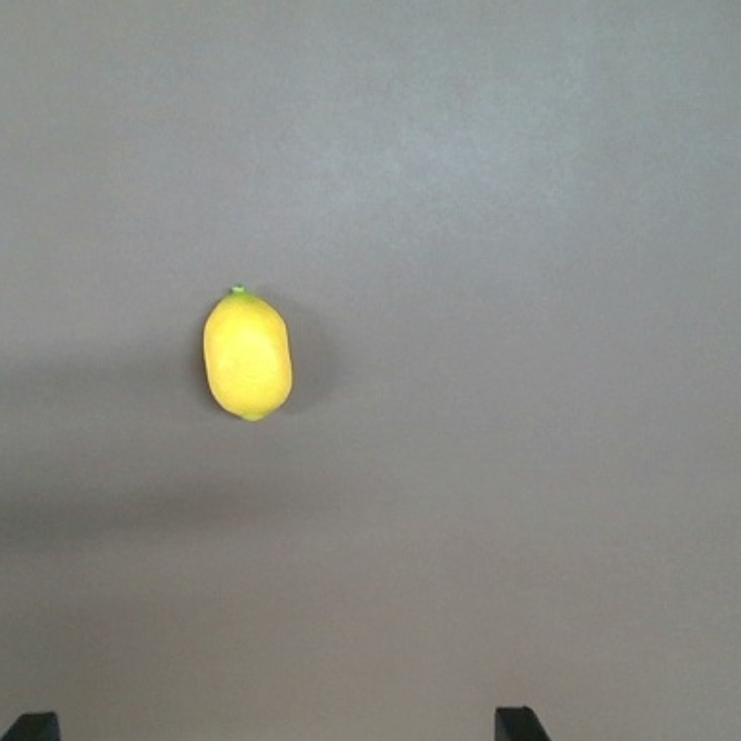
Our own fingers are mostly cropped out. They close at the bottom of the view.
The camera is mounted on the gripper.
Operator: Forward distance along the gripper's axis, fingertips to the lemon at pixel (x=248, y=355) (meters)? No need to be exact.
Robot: 0.34 m.
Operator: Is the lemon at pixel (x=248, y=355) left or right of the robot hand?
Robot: Left.
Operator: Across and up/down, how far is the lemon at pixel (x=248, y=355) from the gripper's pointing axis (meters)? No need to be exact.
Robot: 0.04 m to the left, then 0.08 m up.
